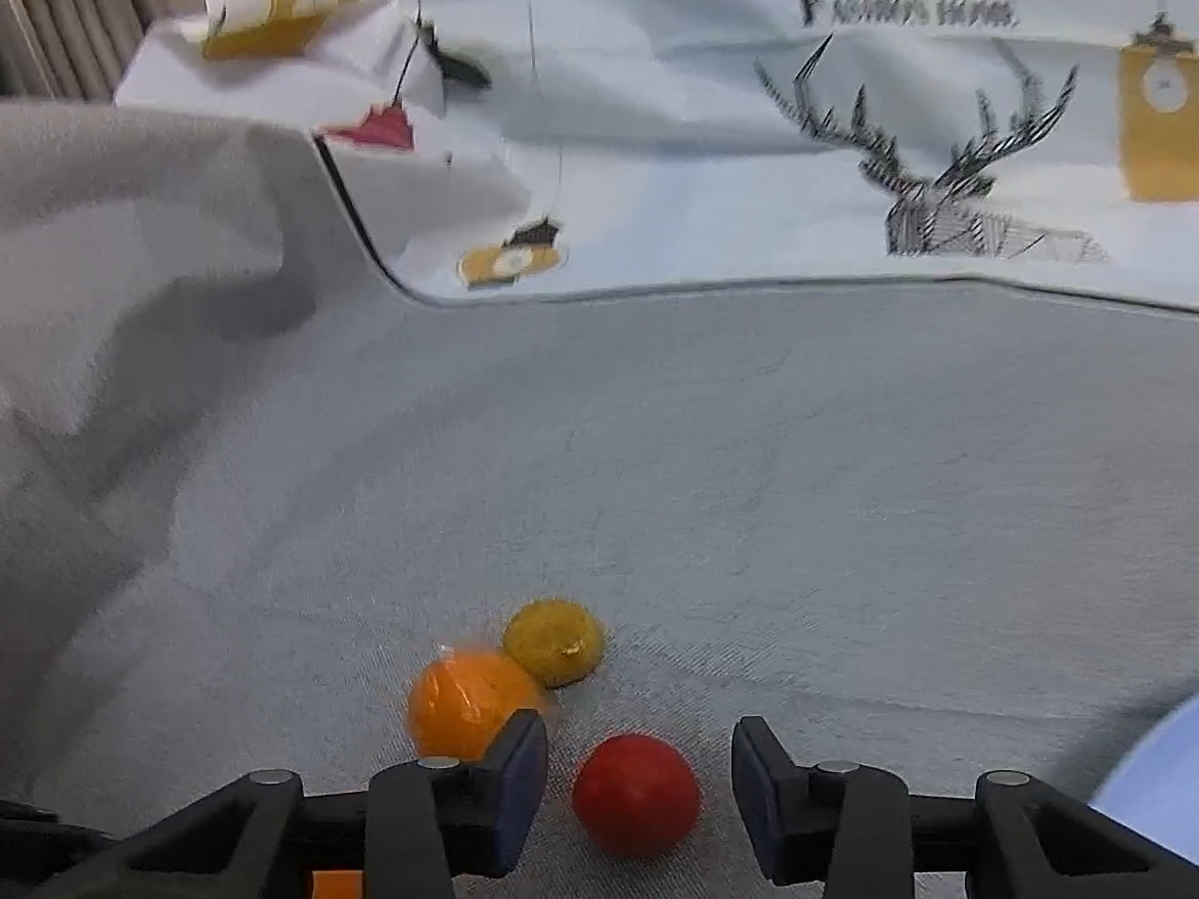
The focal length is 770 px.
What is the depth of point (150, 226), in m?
0.258
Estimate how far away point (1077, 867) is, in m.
0.070
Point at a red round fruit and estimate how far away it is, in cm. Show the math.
Pixel: (633, 792)
Opposite edges: (592, 753), (679, 840)
Size in pixels = sqrt((679 - 592)**2 + (840 - 753)**2) = 123 px
Actual size ~ 3.2 cm
Depth = focal length * actual size / size in pixels = 770 * 3.2 / 123 = 20.0 cm
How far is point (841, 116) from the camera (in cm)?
38.5
